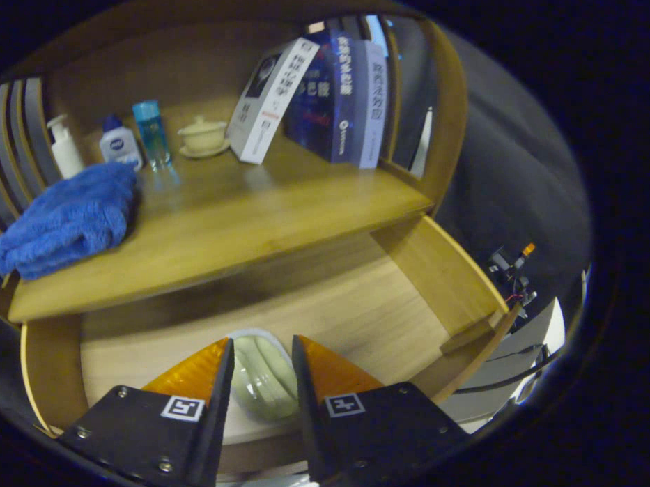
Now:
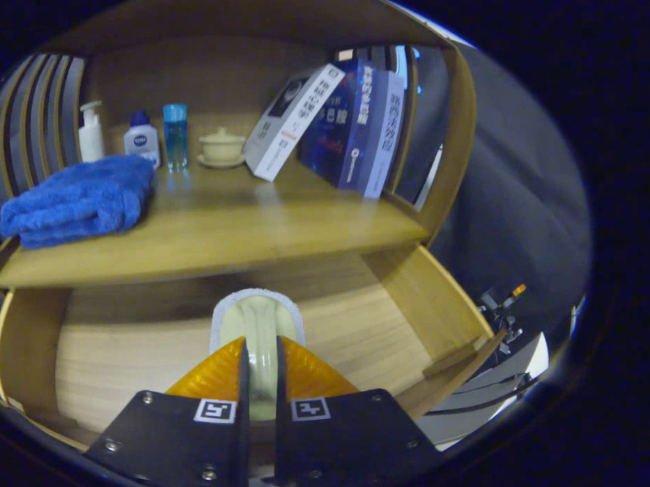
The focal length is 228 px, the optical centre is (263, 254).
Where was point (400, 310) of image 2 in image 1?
[411, 283]
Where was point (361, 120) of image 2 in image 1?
[345, 90]
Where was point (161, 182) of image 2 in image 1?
[147, 182]
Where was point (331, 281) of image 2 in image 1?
[338, 261]
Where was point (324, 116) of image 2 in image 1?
[304, 90]
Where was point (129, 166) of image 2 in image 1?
[107, 176]
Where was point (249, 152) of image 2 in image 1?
[233, 137]
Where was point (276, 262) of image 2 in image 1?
[278, 256]
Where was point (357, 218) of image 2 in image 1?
[356, 194]
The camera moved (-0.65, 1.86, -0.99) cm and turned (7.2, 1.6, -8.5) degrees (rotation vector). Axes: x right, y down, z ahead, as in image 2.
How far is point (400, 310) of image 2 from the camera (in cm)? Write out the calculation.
Same point in image 1: (411, 283)
Lens distortion: too large to triangulate
Estimated depth ≈ 27.1 cm
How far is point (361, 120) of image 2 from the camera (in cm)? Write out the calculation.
Same point in image 1: (345, 90)
Lens distortion: too large to triangulate
Estimated depth ≈ 24.5 cm
